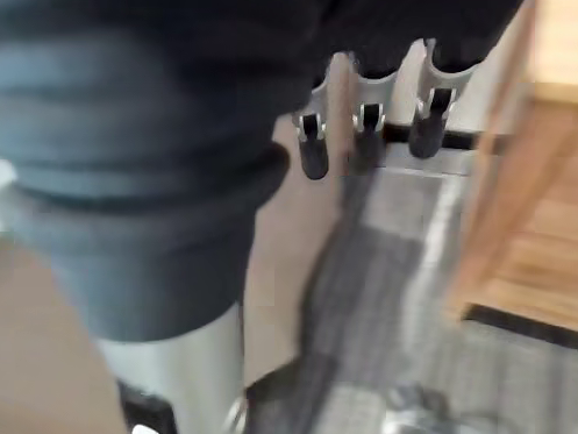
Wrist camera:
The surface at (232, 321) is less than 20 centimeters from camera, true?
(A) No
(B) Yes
B
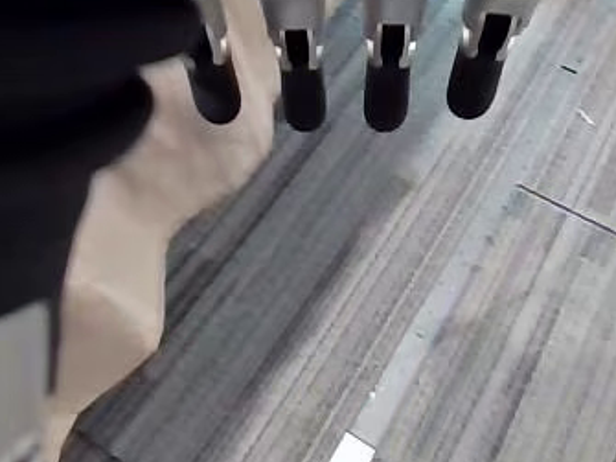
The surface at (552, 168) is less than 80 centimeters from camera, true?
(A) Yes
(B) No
A
